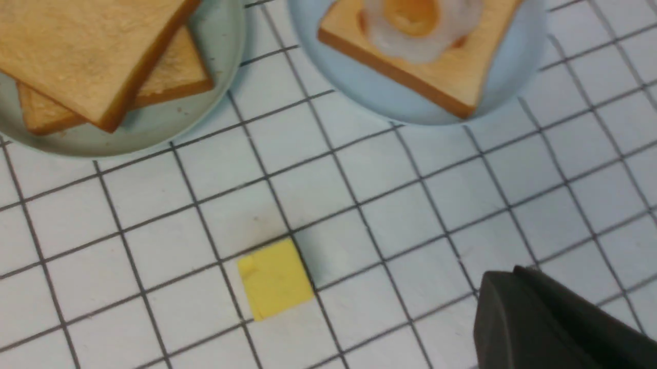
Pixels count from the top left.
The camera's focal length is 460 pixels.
Input: Does the yellow cube at (274, 278) have a width larger than 1 cm? (Y/N)
Output: Y.
Input: Which sits further from the lens, the yellow cube at (274, 278) or the plate at (162, 121)?
Output: plate
